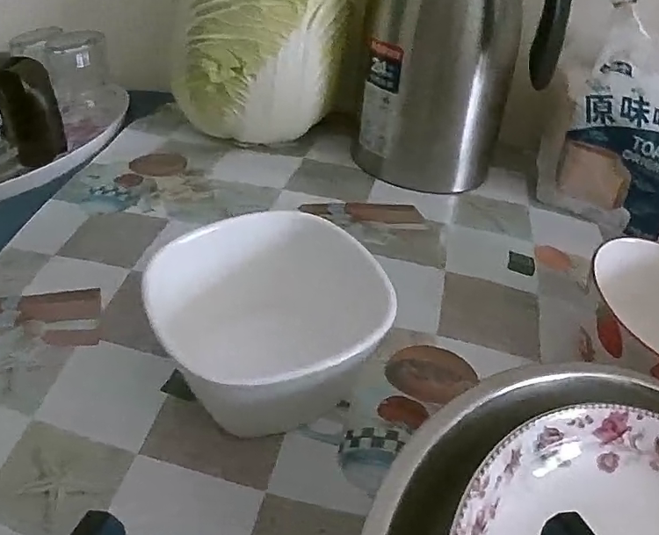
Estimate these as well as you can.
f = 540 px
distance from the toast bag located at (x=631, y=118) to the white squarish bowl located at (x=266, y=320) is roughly 32 cm
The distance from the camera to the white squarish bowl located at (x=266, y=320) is 31 cm.
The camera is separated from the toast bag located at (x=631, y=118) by 37 cm.
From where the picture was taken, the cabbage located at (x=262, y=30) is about 39 cm away.
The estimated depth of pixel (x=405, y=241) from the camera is 39 cm.
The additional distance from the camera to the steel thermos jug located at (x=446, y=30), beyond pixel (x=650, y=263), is 7 cm.
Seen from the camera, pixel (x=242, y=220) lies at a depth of 29 cm.
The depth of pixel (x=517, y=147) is 54 cm.
